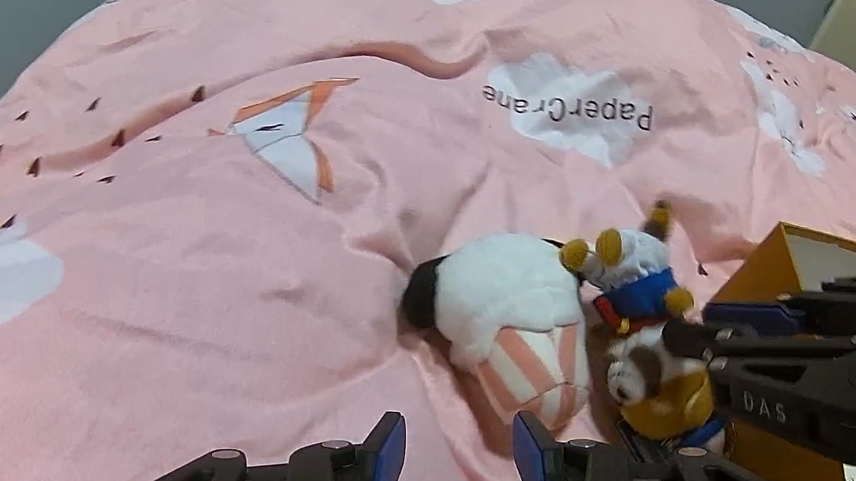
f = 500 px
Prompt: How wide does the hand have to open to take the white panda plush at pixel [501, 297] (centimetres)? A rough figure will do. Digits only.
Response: 10

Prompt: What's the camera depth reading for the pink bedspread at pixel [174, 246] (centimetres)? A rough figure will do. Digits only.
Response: 20

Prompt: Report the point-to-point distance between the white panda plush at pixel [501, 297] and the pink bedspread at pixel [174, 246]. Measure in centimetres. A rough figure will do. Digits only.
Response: 15

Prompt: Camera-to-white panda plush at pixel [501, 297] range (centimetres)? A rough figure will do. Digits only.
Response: 23

